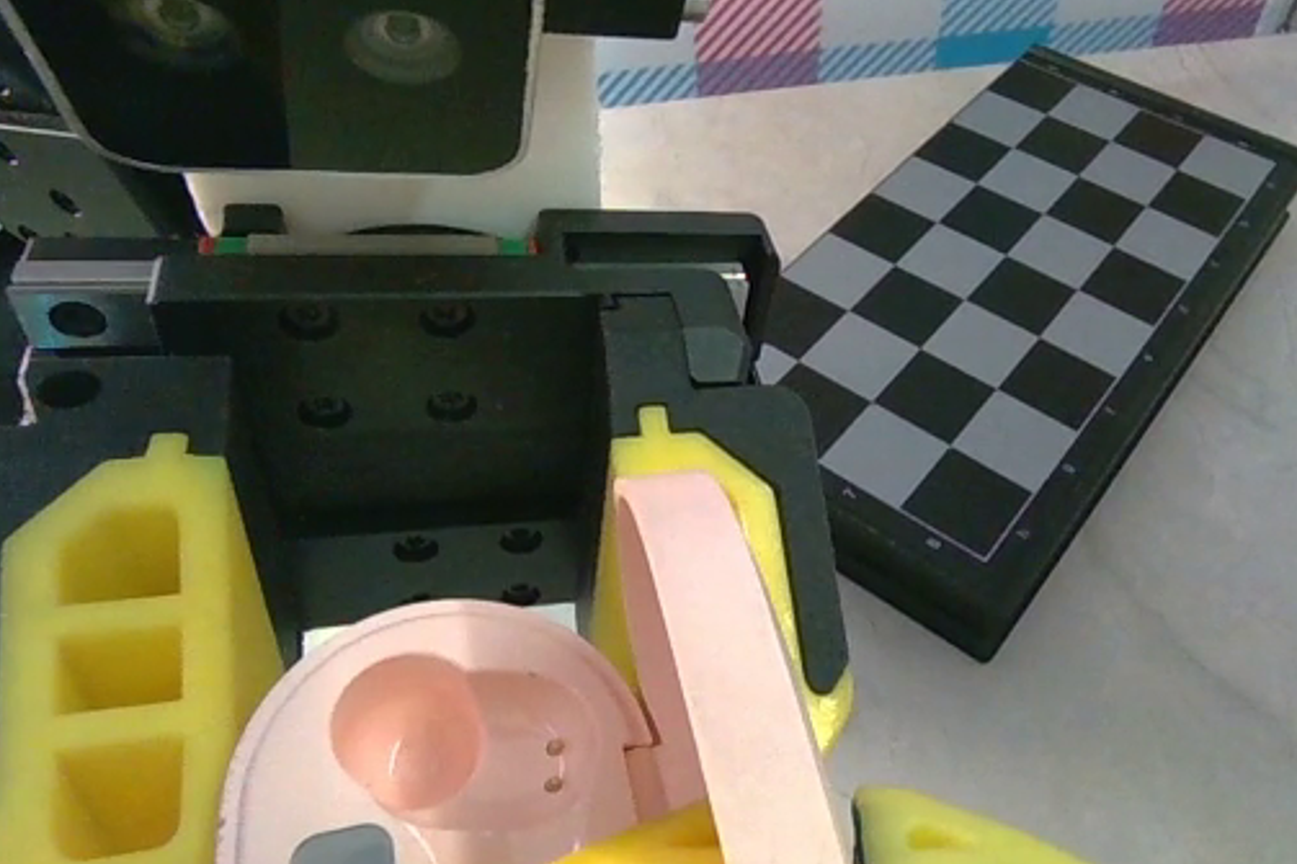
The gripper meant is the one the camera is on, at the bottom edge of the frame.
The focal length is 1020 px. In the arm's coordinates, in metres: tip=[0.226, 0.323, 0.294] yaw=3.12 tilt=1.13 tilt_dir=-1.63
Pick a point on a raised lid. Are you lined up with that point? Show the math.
Raised lid: pixel (733, 718)
Going straight down, the gripper lands at: (816, 844)
Offset right in the picture ≈ -0.008 m
Offset up in the picture ≈ 0.000 m
Picture right, in the arm's axes = (cos(yaw), sin(yaw)) = (cos(3.12), sin(3.12)) = (-1.000, 0.022)
Picture up, in the arm's axes = (-sin(yaw), cos(yaw)) = (-0.022, -1.000)
Move = offset right × picture right + offset up × picture up = -0.008 × (-1.000, 0.022) + 0.000 × (-0.022, -1.000) = (0.008, 0.000) m
Goal = tip + move = (0.226, 0.323) + (0.008, 0.000) = (0.234, 0.323) m
Length of the move = √(0.008² + 0.000²) = 0.008 m
Lined up (within 0.02 m)? 0.008 < 0.02, so yes
